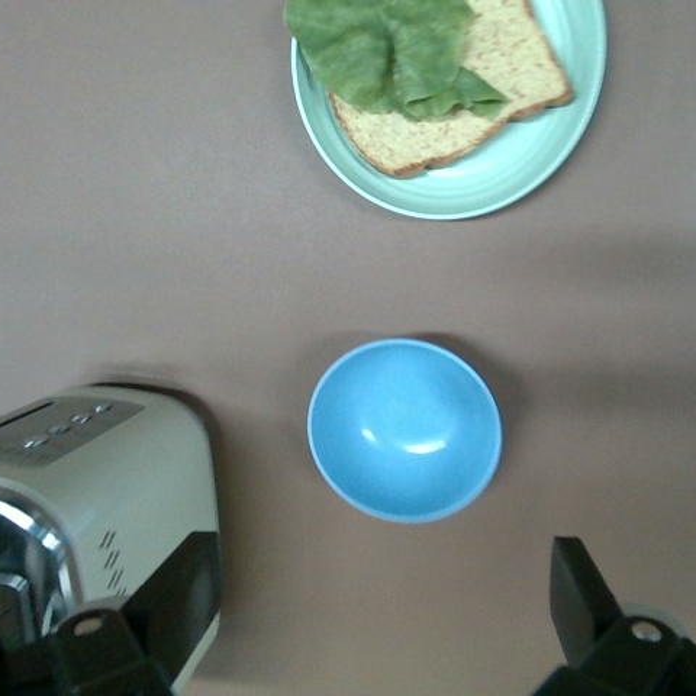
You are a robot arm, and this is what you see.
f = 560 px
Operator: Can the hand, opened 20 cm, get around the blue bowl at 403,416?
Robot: yes
